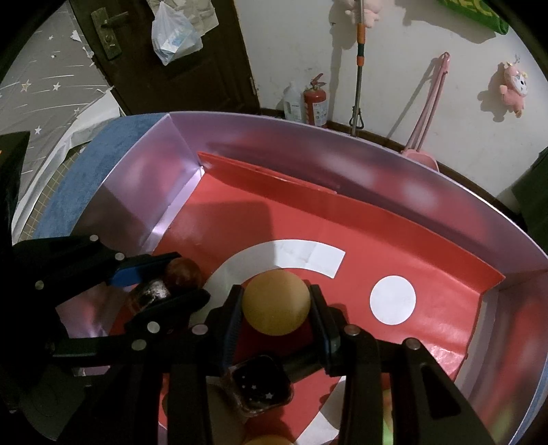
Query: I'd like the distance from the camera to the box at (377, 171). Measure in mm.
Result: The box at (377, 171) lies at roughly 94 mm from the camera.
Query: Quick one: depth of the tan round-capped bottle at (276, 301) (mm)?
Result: Along the camera's viewing axis, the tan round-capped bottle at (276, 301) is 107 mm out.
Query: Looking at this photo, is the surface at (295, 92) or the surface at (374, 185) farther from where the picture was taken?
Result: Of the surface at (295, 92) and the surface at (374, 185), the more remote from the camera is the surface at (295, 92).
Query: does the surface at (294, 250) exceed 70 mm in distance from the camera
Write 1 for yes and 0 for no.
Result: 1
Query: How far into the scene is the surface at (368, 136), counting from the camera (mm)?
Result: In camera coordinates, the surface at (368, 136) has a depth of 1081 mm.
